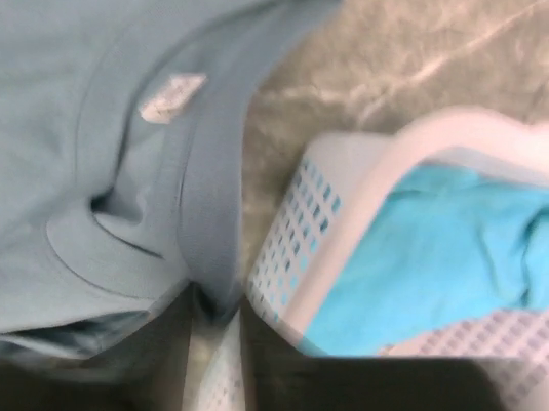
How far does the blue cloth @ (454, 247) sit from the gripper fingertips? 7.3 inches
Before grasping the white label @ (171, 98), does the gripper need to go left? Yes
What is the forward (approach-axis) distance from the jaw tips to the white label @ (171, 98)? 3.5 inches
